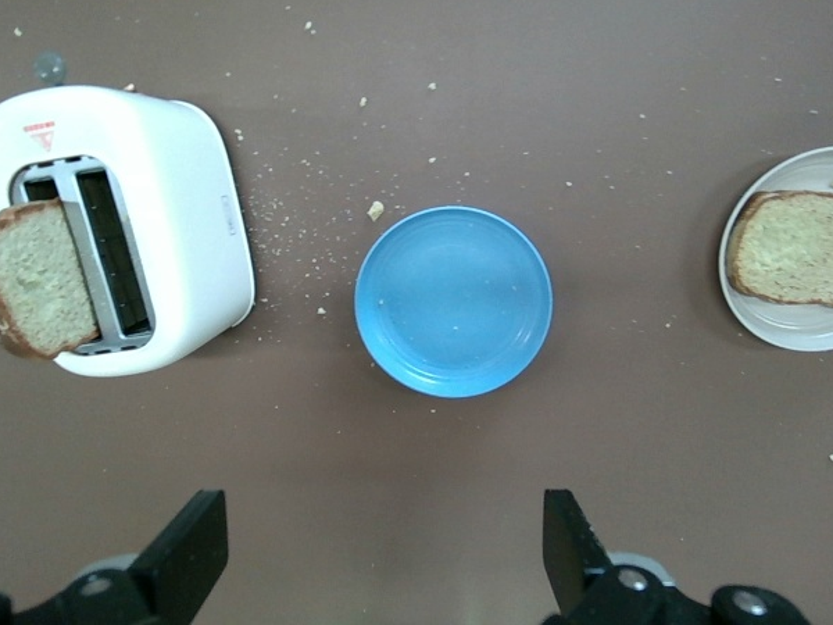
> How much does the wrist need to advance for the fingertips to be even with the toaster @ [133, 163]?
0.237 metres
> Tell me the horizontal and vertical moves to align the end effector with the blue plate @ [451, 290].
Right: 0.041 metres, up: 0.034 metres
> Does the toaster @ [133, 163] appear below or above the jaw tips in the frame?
Above
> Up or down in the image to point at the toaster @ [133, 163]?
Up
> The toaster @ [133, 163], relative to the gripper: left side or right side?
Left
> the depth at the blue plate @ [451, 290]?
0.556 metres
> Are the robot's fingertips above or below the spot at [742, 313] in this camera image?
Below
